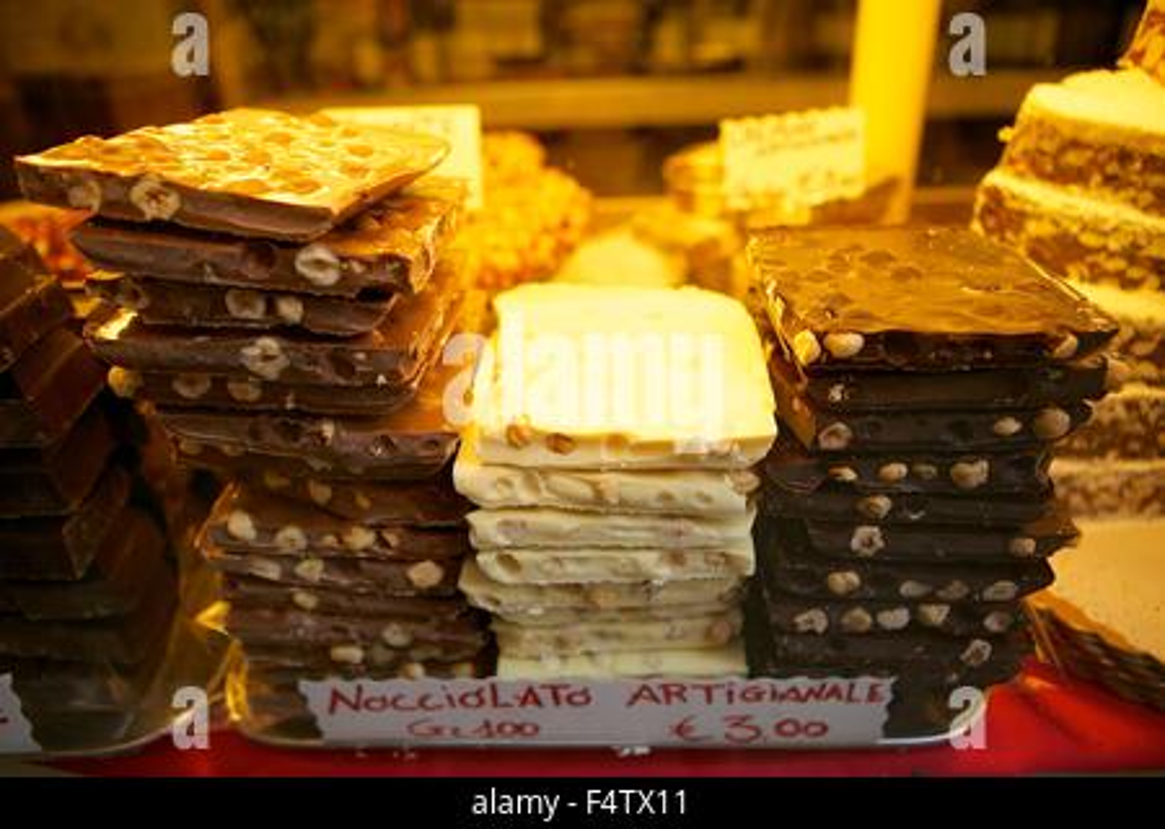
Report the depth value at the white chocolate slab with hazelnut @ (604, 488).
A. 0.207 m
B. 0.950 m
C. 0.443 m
C. 0.443 m
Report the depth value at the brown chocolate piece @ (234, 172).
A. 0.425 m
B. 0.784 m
A. 0.425 m
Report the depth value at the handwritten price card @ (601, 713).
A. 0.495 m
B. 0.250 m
A. 0.495 m
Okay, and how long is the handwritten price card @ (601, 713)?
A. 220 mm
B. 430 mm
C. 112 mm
A. 220 mm
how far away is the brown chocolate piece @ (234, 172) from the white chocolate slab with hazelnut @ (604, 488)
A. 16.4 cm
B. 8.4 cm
A. 16.4 cm
